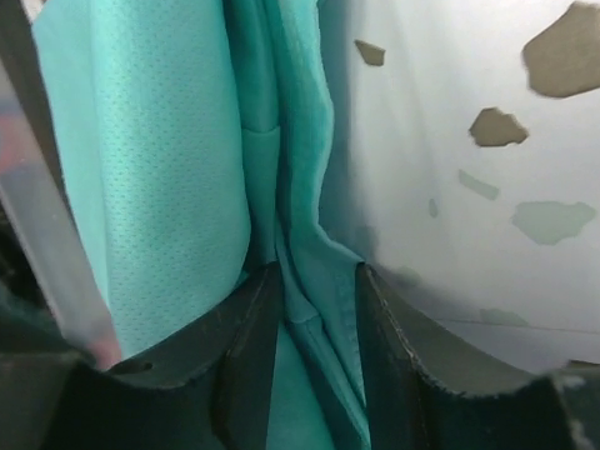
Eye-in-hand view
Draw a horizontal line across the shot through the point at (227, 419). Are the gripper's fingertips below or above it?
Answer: above
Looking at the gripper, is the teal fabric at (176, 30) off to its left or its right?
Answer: left
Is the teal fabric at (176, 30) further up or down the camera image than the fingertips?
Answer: up
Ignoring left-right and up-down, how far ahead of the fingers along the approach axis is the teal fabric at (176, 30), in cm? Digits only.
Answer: 2.1
